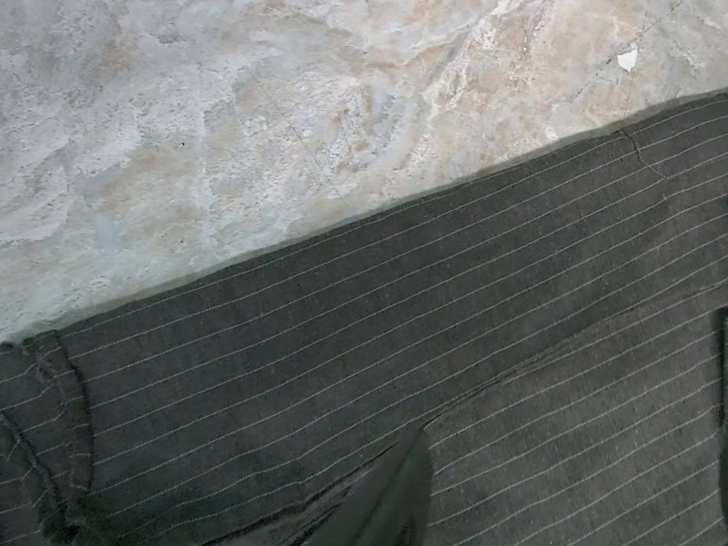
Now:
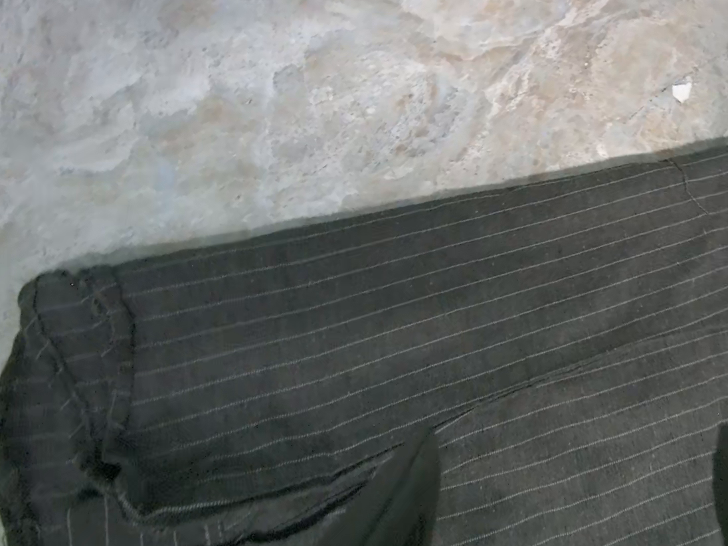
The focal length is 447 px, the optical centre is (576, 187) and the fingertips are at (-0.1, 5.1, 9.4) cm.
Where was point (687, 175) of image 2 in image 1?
[639, 142]
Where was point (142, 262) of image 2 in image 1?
[87, 321]
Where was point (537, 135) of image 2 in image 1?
[481, 129]
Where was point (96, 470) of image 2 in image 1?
[61, 535]
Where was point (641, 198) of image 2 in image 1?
[593, 174]
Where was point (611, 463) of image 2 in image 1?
[593, 446]
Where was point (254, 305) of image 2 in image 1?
[207, 345]
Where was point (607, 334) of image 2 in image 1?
[574, 317]
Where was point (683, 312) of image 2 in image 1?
[650, 282]
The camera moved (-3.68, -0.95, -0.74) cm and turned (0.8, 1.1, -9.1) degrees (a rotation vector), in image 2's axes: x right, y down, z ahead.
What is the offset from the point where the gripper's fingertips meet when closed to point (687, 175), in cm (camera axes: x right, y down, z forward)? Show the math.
Same point in image 1: (639, 142)
Lens distortion: small
Corrected for the turn = (639, 142) rotated by (-0.8, -1.1, 9.1) degrees = (636, 158)
Shift in x = 636 - 687 = -51 px
Pixels from centre = 636 - 576 = 60 px
Depth = (focal length * move right - pixels from centre * move ahead) / shift = (447 * (-3.68) - 60 * (-0.74)) / (-51) = (-1644.96 - (-44.4)) / (-51) = -1600.56 / (-51) = 31.4 cm
Right of the camera = (x - centre x) * depth / focal length = (687 - 576) * 31.4 / 447 = 7.8 cm
Down from the camera = (y - centre y) * depth / focal length = (175 - 187) * 31.4 / 447 = -0.8 cm
Offset = (right, down, depth) - fingertips = (7.8, -0.8, 31.4) - (-0.1, 5.1, 9.4) = (7.9, -5.9, 22.0) cm
Between the fingers? no
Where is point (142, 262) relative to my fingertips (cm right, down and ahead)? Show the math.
Same point in image 1: (87, 321)
Lens distortion: small
Corrected for the turn = (87, 321) rotated by (-0.8, -1.1, 9.1) degrees = (50, 249)
Shift in x = 50 - 142 = -92 px
Pixels from centre = 50 - 576 = -526 px
Depth = (focal length * move right - pixels from centre * move ahead) / shift = (447 * (-3.68) - (-526) * (-0.74)) / (-92) = (-1644.96 - 389.24) / (-92) = -2034.2 / (-92) = 22.1 cm
Right of the camera ≈ -21.5 cm
Down from the camera ≈ 3.4 cm
Offset = (right, down, depth) - fingertips = (-21.5, 3.4, 22.1) - (-0.1, 5.1, 9.4) = (-21.4, -1.7, 12.7) cm
Between the fingers? no
